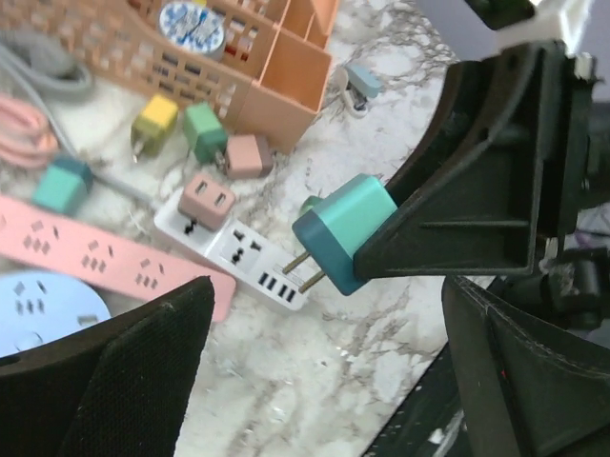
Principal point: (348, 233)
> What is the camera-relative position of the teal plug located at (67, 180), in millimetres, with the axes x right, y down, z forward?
(-228, -43, 332)
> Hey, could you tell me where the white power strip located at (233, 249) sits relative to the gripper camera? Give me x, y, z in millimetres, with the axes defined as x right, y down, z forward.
(-107, 15, 386)
